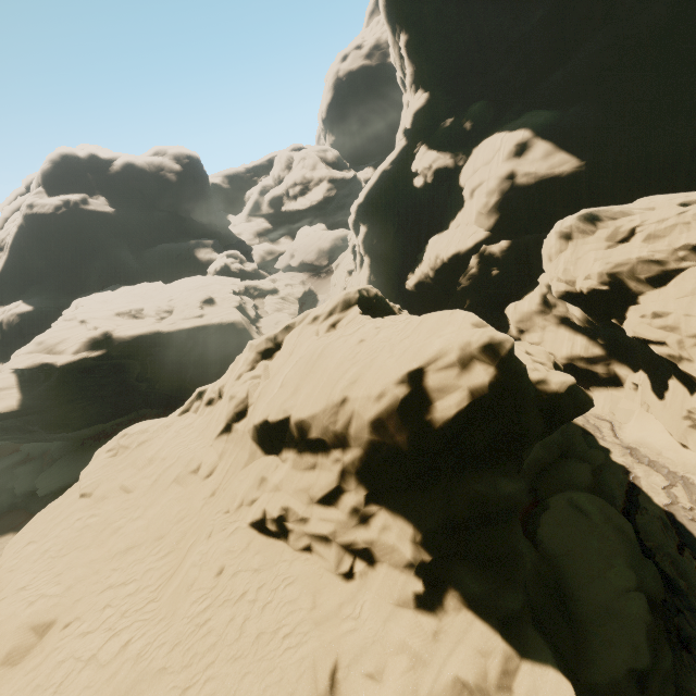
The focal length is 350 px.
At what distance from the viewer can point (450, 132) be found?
112 feet

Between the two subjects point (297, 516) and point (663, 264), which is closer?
point (297, 516)

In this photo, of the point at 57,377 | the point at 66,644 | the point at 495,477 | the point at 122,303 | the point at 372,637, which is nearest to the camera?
the point at 372,637

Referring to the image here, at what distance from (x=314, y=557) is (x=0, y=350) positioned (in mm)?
67132

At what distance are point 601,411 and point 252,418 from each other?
70.6 ft

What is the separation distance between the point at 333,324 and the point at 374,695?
11.7 m

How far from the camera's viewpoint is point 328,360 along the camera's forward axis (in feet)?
38.6

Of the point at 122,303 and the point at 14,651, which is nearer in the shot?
the point at 14,651

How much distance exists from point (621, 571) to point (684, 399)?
9682 mm

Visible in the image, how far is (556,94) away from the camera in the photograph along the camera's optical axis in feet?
97.2

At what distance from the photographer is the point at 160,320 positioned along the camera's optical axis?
4197cm

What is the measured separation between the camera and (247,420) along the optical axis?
46.6 ft

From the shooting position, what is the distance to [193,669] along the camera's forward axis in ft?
26.3

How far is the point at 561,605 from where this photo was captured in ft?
33.6

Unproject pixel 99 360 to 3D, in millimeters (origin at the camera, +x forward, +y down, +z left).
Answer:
(36812, 1323, 26286)

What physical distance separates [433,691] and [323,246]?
74.8m

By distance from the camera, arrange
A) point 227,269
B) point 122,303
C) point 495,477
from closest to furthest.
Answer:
point 495,477 → point 122,303 → point 227,269

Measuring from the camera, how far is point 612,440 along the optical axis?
19375mm

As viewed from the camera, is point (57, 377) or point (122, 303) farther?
point (122, 303)

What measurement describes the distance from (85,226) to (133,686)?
246ft

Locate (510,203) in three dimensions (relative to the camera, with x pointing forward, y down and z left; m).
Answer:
(28.50, -11.80, -13.31)

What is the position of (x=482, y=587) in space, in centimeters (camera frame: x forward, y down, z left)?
(810, 558, -313)

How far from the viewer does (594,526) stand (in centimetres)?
1300
